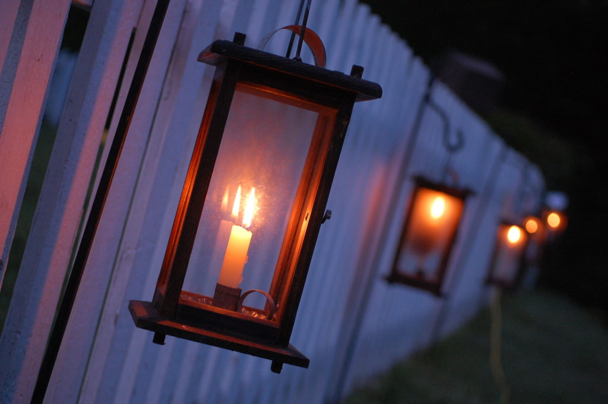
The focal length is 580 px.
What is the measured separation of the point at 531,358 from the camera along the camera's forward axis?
739cm

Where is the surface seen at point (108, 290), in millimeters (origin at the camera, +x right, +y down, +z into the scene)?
(-593, 269, 1765)

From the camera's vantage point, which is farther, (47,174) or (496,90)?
(496,90)

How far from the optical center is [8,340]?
1549 millimetres

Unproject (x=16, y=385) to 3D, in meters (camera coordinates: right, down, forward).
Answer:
(-0.78, 0.50, 1.57)

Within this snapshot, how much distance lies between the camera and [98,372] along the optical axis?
1.74 metres

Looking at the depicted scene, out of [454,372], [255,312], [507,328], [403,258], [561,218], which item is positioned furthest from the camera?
[507,328]

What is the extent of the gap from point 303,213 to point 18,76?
0.78m

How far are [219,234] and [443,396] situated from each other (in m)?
3.94

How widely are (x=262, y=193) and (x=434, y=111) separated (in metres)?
2.82

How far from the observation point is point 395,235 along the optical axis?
4.11m

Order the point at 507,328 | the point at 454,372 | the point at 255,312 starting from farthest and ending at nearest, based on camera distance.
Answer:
the point at 507,328, the point at 454,372, the point at 255,312

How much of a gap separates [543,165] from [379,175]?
1113 centimetres

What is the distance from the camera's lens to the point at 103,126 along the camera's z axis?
1.59 metres

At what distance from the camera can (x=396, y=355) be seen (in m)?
5.15

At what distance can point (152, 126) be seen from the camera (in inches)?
69.7

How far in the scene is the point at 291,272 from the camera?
1.42 metres

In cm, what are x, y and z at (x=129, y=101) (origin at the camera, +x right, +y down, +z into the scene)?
(-40, -23, 133)

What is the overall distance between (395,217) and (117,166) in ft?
8.42

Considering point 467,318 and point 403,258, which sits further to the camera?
point 467,318

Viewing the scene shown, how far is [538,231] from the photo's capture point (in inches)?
247

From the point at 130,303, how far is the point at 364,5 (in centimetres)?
180
